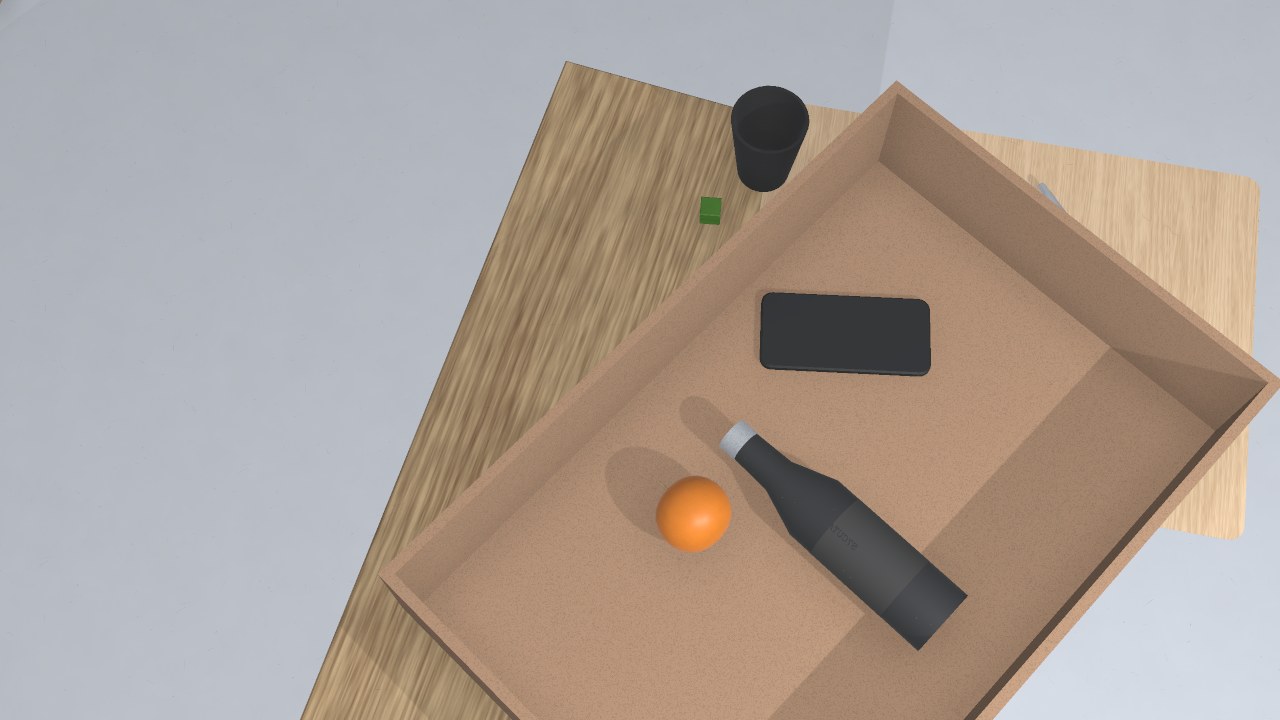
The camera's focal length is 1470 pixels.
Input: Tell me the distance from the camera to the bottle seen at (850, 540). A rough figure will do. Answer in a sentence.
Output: That's 1.2 metres.
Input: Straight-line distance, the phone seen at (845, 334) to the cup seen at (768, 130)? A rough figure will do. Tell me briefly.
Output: Around 0.2 metres.
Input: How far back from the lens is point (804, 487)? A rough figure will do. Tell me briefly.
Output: Estimated at 1.2 metres.
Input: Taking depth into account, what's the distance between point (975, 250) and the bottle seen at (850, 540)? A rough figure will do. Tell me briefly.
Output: Looks like 0.3 metres.
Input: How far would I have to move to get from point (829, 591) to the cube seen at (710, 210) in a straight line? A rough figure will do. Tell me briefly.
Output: Somewhere around 0.4 metres.
